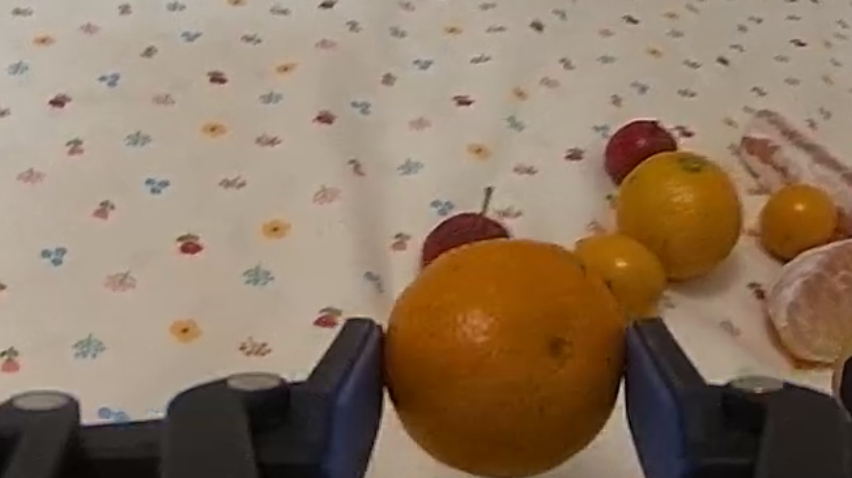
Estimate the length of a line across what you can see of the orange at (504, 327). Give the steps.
Actual span ≈ 3.7 cm
Endpoints: (504, 240), (504, 477)
Span in the image = 477 − 240 = 237 px
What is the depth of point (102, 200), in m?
0.264
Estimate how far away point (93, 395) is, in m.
0.207
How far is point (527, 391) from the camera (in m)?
0.137
